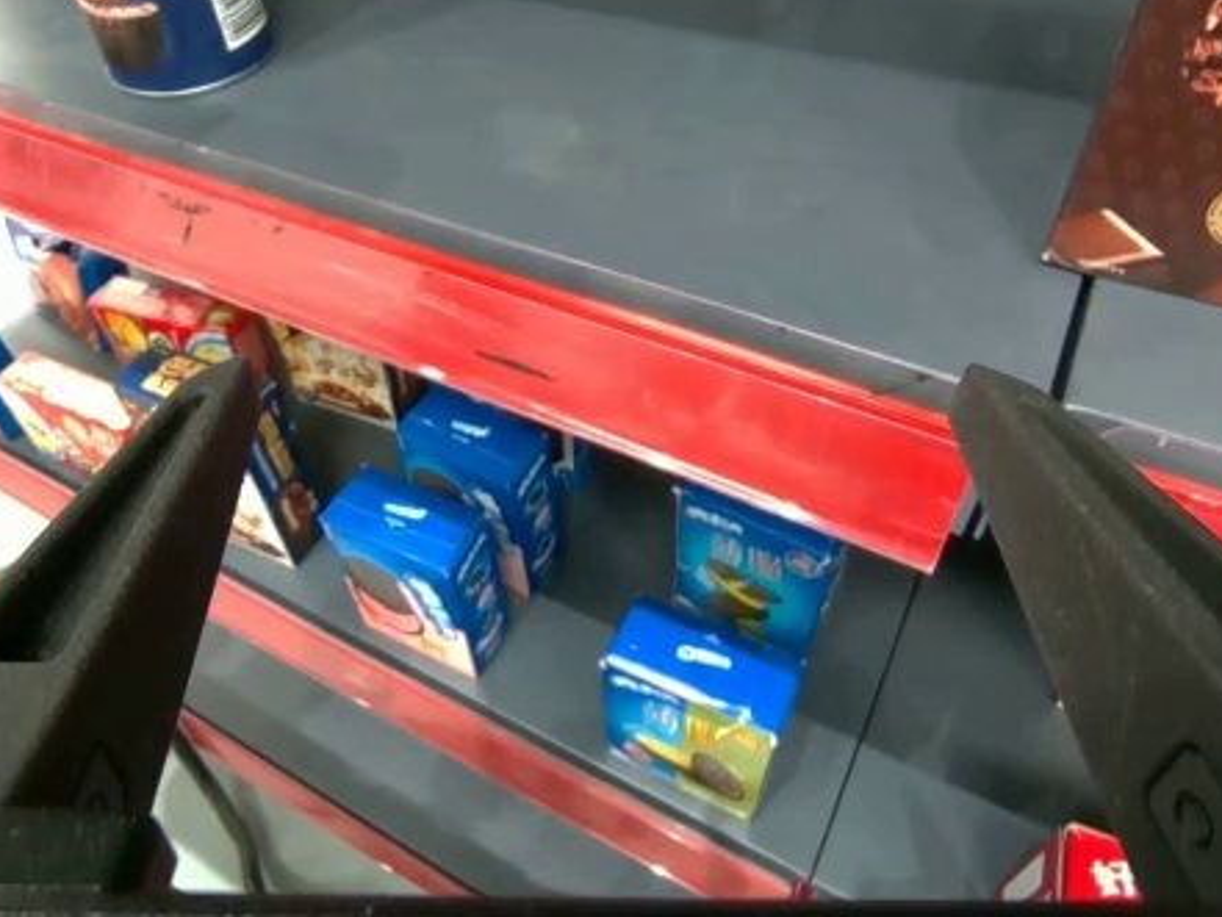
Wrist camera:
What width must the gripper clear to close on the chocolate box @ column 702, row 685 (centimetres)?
~10.1 centimetres
